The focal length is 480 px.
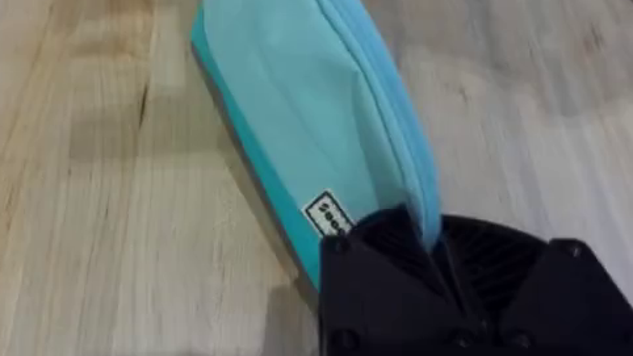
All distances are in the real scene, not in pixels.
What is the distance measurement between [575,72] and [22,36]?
0.38 m

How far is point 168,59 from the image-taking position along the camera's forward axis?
299 mm

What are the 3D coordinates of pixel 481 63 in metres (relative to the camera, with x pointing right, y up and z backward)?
(0.119, 0.082, -0.345)

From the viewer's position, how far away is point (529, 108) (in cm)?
33.5

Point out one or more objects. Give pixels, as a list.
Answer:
- small white label (328, 216)

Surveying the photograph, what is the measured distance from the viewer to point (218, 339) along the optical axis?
0.24 metres

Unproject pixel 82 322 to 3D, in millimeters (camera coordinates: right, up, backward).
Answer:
(-112, -69, -228)

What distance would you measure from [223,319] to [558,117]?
0.863 ft

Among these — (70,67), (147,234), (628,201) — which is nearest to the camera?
(147,234)

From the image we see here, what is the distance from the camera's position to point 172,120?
0.925ft

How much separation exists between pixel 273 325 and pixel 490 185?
16.0cm

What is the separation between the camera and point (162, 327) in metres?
0.23

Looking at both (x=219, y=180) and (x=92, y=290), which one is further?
(x=219, y=180)

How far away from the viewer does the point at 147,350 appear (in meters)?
0.23

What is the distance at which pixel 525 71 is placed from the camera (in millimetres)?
349

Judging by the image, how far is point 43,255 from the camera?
0.782ft

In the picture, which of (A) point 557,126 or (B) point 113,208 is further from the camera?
(A) point 557,126

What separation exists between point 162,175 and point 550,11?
325 millimetres
